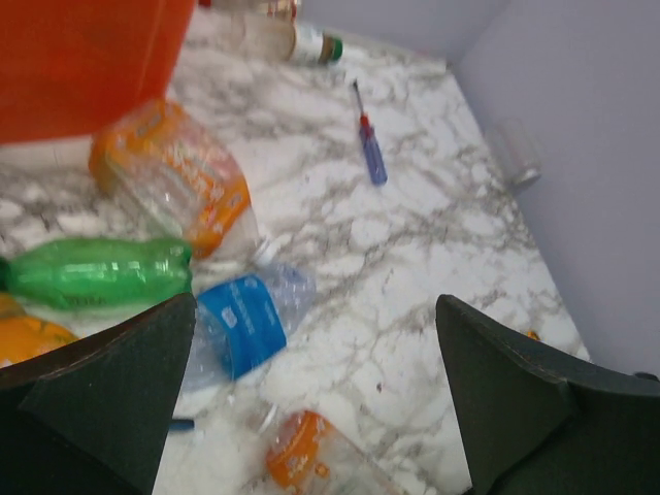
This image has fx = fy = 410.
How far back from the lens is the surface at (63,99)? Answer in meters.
around 0.35 meters
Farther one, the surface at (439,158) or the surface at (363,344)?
the surface at (439,158)
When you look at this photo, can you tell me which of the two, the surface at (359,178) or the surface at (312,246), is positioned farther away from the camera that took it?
the surface at (359,178)
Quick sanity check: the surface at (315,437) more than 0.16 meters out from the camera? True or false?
true
